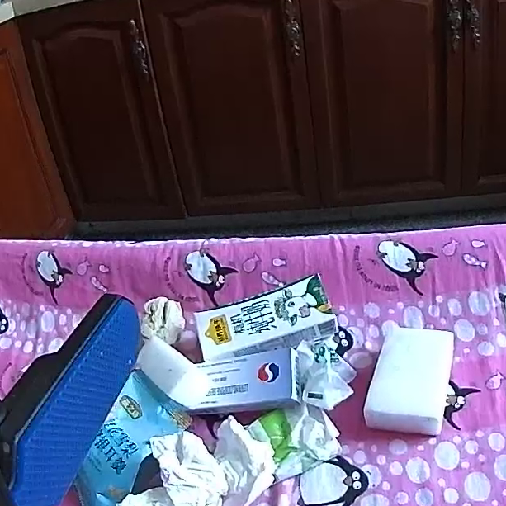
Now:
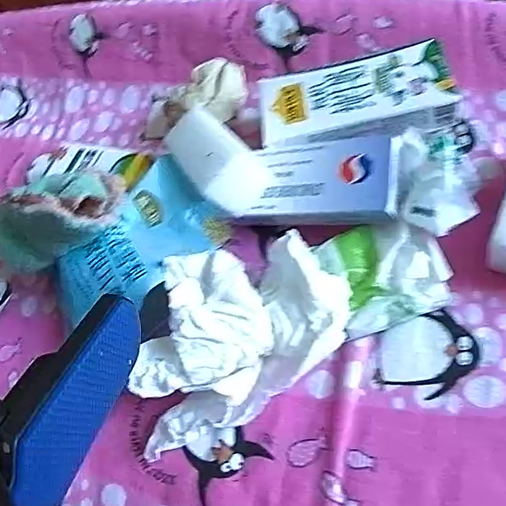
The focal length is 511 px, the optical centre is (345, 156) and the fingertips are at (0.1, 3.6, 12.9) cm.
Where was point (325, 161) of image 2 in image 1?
[247, 368]
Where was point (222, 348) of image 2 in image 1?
[196, 491]
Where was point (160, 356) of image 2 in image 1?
[156, 499]
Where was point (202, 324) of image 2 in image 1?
[181, 476]
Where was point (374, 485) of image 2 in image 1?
out of view
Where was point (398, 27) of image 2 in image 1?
[289, 265]
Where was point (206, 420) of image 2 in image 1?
out of view
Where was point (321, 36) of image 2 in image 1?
[235, 275]
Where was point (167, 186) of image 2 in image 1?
[141, 392]
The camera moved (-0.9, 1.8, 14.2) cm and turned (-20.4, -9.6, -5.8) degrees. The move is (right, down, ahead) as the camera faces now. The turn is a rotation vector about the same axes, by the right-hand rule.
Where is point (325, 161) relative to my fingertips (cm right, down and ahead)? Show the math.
In image 1: (247, 368)
Lens distortion: too large to triangulate
Estimated depth ≈ 28.3 cm
Right of the camera = (x - centre x) · depth / focal length = (325 - 345) · 28.3 / 511 = -1.1 cm
Down from the camera = (y - centre y) · depth / focal length = (161 - 156) · 28.3 / 511 = 0.3 cm
From the fingertips = (right, down, depth) - fingertips = (-1.1, 0.3, 28.3) - (0.1, 3.6, 12.9) = (-1.2, -3.3, 15.4) cm
Between the fingers? no
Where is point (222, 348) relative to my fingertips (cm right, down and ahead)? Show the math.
In image 1: (196, 491)
Lens distortion: too large to triangulate
Estimated depth ≈ 20.6 cm
Right of the camera ≈ -5.3 cm
Down from the camera ≈ 8.3 cm
From the fingertips = (right, down, depth) - fingertips = (-5.3, 8.3, 20.6) - (0.1, 3.6, 12.9) = (-5.4, 4.7, 7.7) cm
Between the fingers? no
